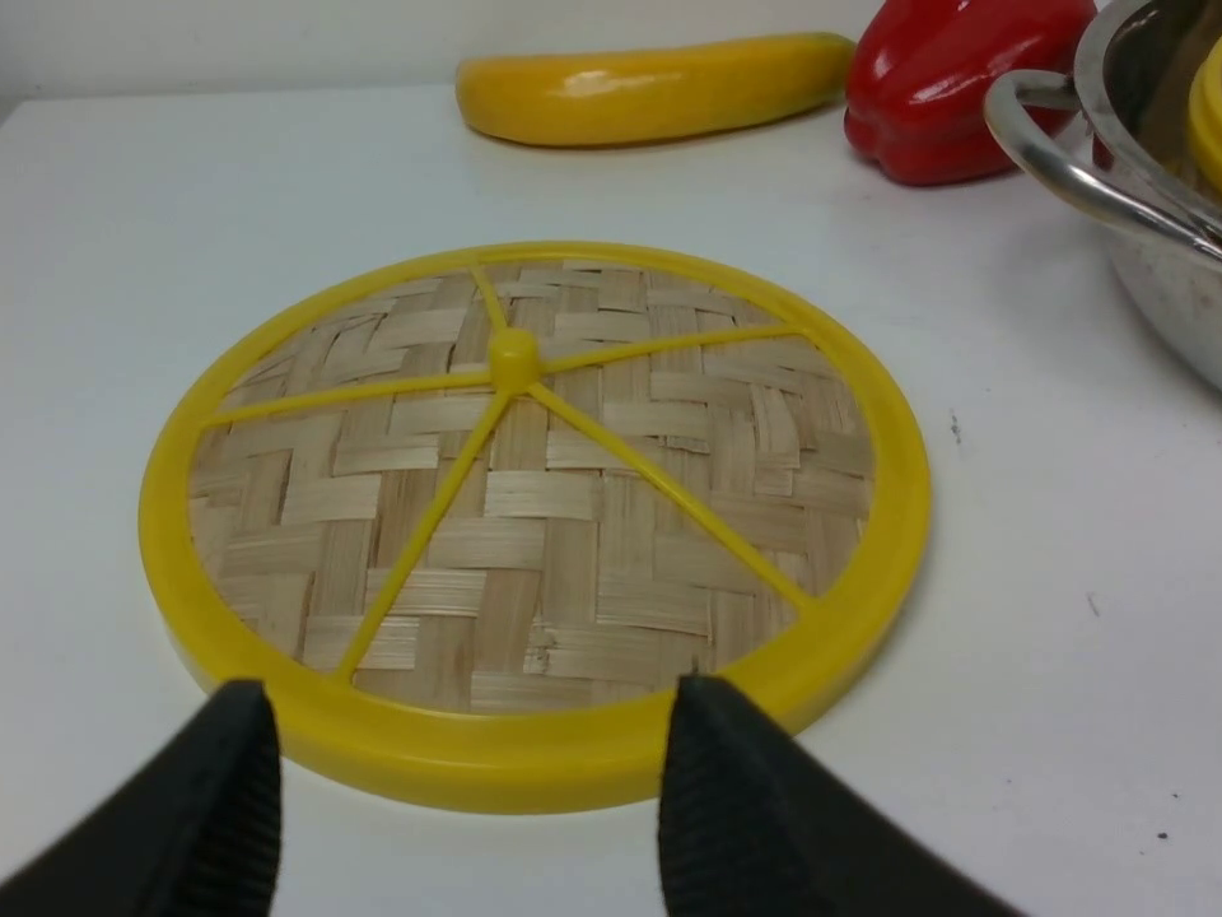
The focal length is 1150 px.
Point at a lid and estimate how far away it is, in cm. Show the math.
Position in the image: (535, 485)
Edges: (141, 527), (926, 527)
Size in the image = 926 - 141 = 785 px
Physical size ≈ 20.2 cm
Depth = focal length · physical size / size in the image = 1150 · 20.2 / 785 = 29.6 cm
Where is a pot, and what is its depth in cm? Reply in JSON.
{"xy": [1180, 240], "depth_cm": 28.8}
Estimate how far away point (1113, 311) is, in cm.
37.6
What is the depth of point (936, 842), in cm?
24.5
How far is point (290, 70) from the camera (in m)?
0.532
